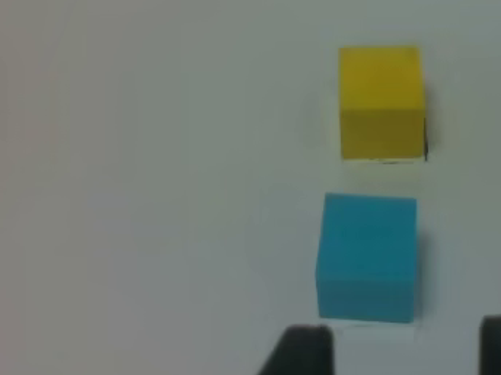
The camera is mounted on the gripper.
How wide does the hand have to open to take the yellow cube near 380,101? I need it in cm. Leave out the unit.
4.1
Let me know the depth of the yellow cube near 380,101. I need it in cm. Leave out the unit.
41.8
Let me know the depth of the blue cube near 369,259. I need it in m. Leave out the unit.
0.366
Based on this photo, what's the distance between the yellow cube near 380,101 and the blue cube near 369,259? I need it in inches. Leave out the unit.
3.4
